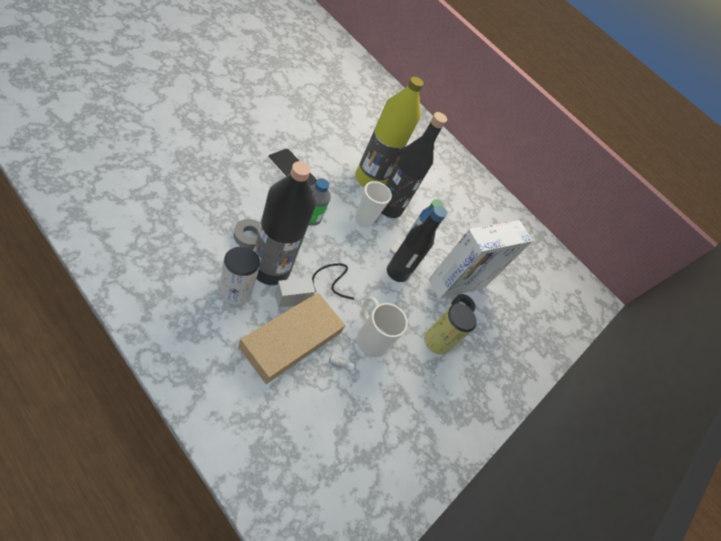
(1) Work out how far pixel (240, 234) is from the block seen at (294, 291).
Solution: 18.9 cm.
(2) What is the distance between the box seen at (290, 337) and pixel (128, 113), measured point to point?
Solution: 69.7 cm.
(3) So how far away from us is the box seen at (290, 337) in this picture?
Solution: 93.2 cm.
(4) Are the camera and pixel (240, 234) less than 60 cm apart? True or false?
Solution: False.
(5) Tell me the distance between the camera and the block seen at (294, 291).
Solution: 97.6 cm.
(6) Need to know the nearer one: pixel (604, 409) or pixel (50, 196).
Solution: Pixel (604, 409).
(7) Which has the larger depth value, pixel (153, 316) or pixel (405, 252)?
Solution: Pixel (405, 252).
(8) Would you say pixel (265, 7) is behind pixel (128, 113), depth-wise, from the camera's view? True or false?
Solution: True.
